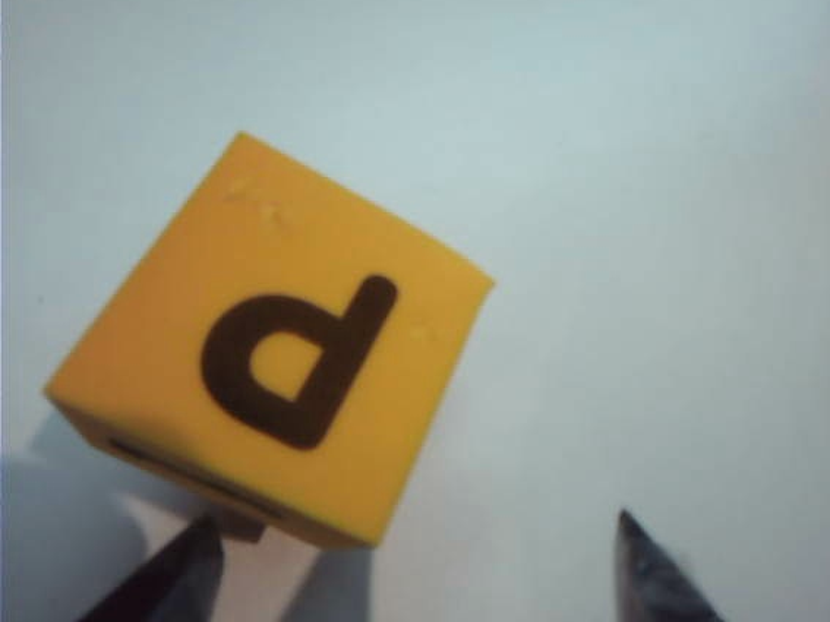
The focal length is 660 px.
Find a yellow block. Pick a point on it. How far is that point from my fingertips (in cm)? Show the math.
Where the fingertips would meet: at (415, 538), depth ~ 9.5 cm
Yellow block: at (268, 365), depth ~ 10.0 cm
Ahead = object depth - fingertip depth = 10.0 - 9.5 = 0.5 cm
Right of the fingertips ~ -2.2 cm
Down from the fingertips ~ -2.4 cm
Straight-line distance = sqrt(ahead**2 + right**2 + down**2) = sqrt(0.5**2 + (-2.2)**2 + (-2.4)**2) = 3.3 cm
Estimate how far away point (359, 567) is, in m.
0.188
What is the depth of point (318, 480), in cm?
9.6
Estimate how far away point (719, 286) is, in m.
0.283
